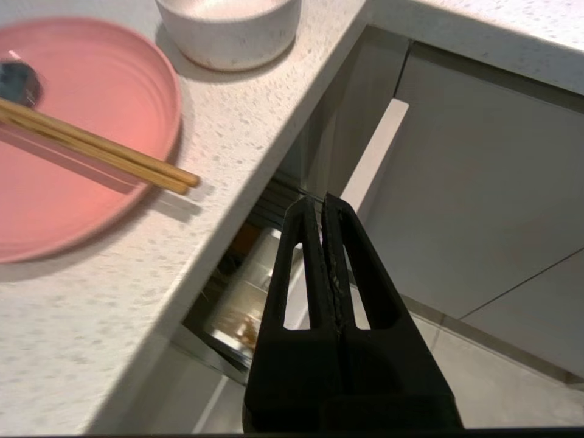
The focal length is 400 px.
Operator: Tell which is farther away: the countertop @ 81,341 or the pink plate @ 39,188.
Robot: pink plate
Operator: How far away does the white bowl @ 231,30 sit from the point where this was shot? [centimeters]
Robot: 30
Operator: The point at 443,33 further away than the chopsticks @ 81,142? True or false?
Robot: true
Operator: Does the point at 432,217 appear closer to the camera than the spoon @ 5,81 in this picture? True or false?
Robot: false
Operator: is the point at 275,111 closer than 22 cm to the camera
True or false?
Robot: false
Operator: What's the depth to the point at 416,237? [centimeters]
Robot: 73
